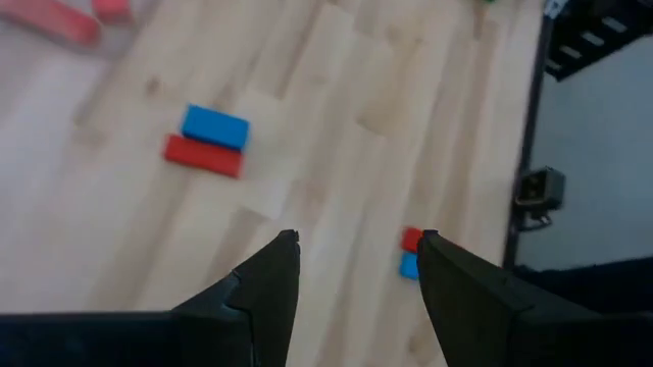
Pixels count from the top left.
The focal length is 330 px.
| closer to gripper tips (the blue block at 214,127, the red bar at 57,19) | blue block |
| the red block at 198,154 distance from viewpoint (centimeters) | 32.4 |
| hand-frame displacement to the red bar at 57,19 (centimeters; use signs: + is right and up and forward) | (-27.2, 9.9, 25.3) |
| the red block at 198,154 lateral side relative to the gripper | left |
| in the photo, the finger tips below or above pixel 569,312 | above |
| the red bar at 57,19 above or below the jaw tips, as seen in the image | above |
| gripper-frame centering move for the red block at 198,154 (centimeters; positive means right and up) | (-14.0, -2.6) |
